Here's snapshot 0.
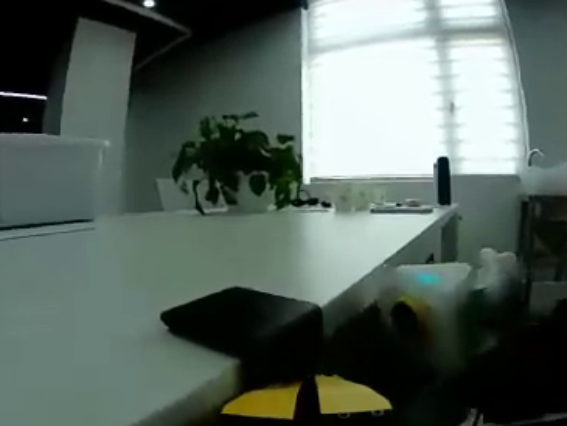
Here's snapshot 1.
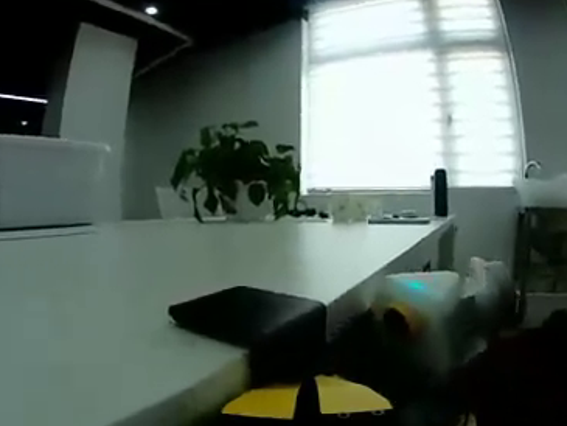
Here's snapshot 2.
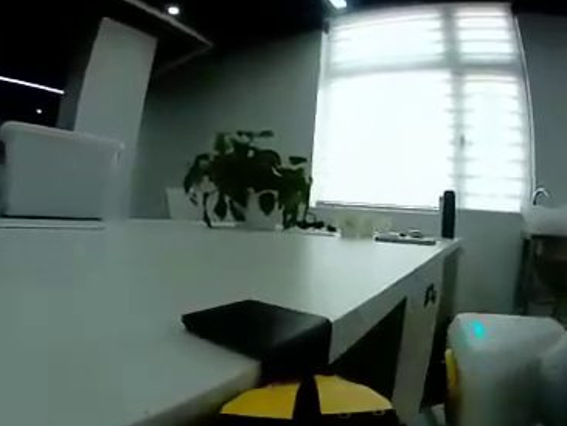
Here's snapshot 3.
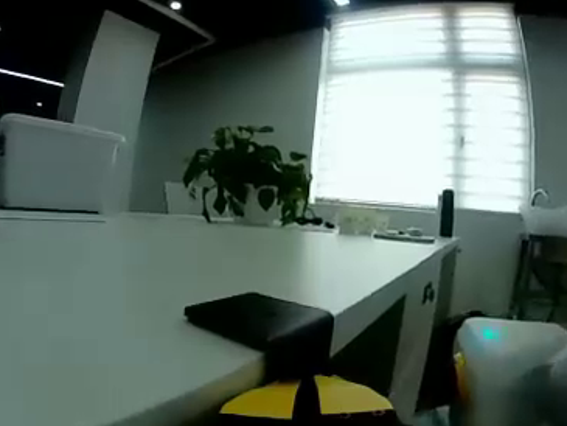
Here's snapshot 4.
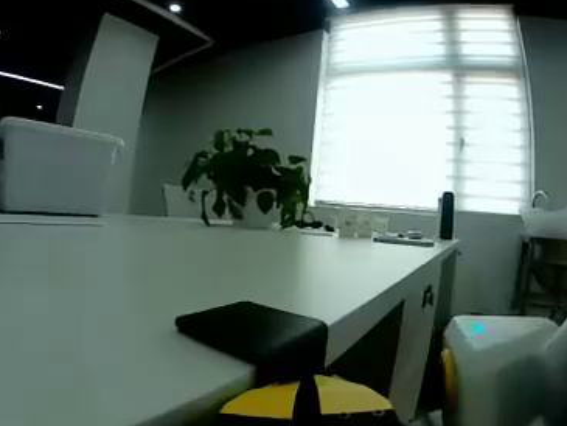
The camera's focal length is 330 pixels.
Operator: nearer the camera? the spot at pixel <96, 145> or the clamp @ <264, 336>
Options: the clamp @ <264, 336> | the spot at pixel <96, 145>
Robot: the clamp @ <264, 336>
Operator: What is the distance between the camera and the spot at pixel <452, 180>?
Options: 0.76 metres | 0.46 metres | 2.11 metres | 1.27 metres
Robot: 2.11 metres
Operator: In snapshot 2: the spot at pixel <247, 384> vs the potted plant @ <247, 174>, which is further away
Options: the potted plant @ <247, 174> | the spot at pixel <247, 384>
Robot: the potted plant @ <247, 174>
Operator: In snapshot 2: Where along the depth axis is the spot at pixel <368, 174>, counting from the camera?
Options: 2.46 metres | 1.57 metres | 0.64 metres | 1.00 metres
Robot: 2.46 metres
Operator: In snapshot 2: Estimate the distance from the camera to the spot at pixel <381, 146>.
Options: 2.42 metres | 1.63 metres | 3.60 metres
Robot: 2.42 metres
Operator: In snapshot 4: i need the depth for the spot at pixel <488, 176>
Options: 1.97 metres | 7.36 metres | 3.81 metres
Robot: 1.97 metres
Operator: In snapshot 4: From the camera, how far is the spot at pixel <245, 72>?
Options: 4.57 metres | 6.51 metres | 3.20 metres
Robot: 3.20 metres
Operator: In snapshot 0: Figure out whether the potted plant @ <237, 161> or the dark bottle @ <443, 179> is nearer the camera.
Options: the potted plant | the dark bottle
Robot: the potted plant
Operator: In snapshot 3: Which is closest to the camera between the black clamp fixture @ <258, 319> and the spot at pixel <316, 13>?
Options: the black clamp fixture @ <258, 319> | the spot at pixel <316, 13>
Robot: the black clamp fixture @ <258, 319>
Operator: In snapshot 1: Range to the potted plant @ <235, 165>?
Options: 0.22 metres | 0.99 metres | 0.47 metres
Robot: 0.99 metres
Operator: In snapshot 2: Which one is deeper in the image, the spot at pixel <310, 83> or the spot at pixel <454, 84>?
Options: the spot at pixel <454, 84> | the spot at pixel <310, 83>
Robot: the spot at pixel <310, 83>
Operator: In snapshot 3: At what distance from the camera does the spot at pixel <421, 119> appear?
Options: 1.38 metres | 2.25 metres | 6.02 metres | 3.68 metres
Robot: 2.25 metres
